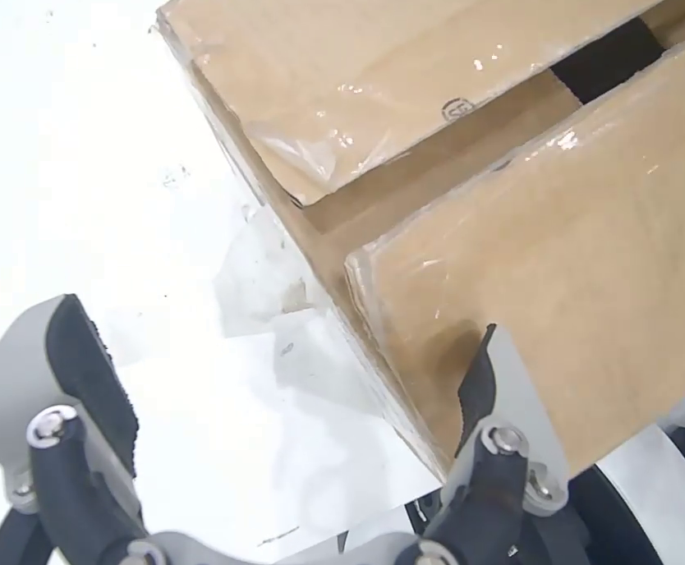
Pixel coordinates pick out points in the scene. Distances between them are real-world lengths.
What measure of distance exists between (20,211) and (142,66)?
0.160m

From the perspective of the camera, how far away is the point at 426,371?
132mm

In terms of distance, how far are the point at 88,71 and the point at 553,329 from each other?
1.268 ft

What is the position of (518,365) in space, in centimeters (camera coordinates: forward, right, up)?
(10.9, 4.7, -2.2)

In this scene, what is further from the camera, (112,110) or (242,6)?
(112,110)

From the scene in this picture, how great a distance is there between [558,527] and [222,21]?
0.195 m

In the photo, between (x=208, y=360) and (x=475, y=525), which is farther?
(x=208, y=360)

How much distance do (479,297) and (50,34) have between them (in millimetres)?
411

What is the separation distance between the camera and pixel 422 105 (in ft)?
0.494

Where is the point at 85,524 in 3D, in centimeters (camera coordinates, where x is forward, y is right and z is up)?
(5.9, -4.5, -4.2)

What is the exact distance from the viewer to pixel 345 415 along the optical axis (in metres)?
0.303

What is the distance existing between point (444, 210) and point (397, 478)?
0.248 m

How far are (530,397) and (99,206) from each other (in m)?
0.329

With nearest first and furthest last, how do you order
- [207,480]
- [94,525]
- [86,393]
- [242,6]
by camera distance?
[94,525] < [86,393] < [242,6] < [207,480]

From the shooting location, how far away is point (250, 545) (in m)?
0.285

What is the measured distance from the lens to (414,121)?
0.149 meters

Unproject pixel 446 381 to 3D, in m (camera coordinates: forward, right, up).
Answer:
(0.133, 0.034, -0.033)

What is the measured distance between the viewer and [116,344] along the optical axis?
0.290 meters

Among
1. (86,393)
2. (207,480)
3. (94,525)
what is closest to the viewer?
(94,525)

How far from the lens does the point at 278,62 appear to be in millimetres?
154

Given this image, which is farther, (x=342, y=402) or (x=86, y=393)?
(x=342, y=402)

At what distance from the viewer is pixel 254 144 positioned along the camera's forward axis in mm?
145

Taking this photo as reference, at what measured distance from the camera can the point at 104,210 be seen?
0.986 ft
